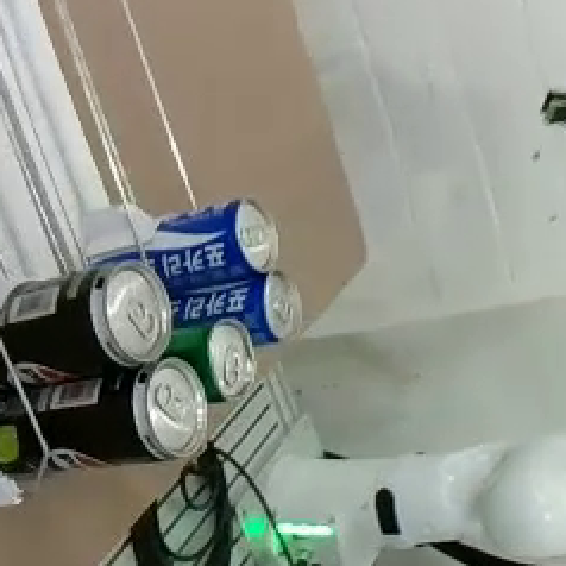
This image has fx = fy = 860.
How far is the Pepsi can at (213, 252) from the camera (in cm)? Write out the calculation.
True size ≈ 5.3 cm
Opposite edges: (202, 208), (221, 284)
Size in pixels = √((221 - 202)² + (284 - 208)²) = 78 px
Depth = focal length × true size / size in pixels = 860 × 5.3 / 78 = 58.4 cm
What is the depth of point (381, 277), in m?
2.17
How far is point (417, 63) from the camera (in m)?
1.87
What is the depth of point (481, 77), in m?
1.84
